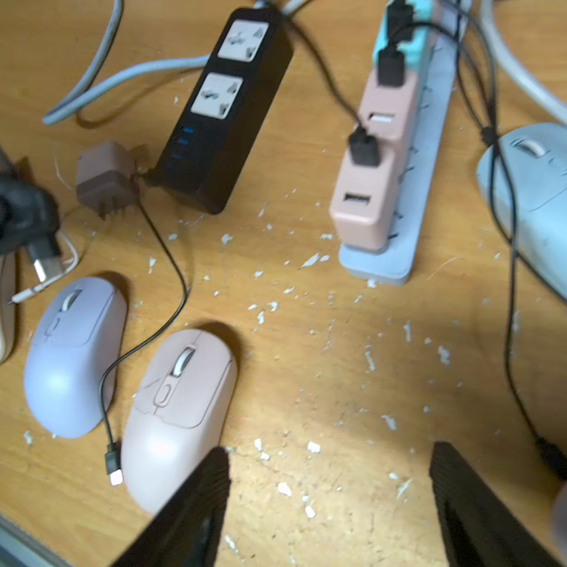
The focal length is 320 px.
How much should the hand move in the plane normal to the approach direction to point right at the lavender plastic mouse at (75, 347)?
left by 17.8cm and down by 4.9cm
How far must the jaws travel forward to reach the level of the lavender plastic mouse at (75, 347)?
11.5cm
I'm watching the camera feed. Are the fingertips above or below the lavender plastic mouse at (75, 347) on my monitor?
below
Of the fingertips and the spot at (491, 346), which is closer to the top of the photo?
the spot at (491, 346)
